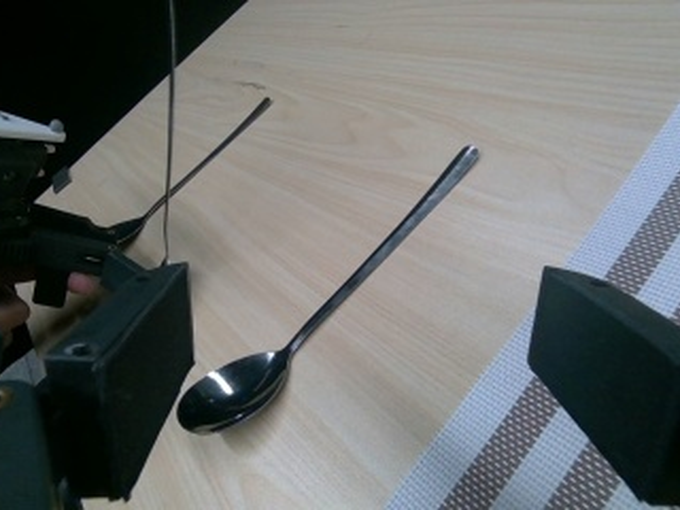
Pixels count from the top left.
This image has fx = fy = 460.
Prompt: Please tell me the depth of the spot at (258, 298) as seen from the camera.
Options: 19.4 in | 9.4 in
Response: 9.4 in

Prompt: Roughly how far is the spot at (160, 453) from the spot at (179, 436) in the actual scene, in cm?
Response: 1.2 cm

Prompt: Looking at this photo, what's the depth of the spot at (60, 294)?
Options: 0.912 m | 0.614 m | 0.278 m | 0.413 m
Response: 0.278 m

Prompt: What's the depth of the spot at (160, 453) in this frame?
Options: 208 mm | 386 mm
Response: 208 mm

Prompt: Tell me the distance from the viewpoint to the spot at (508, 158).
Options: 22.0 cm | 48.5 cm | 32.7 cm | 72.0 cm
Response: 22.0 cm

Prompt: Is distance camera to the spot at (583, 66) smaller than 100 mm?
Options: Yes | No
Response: No

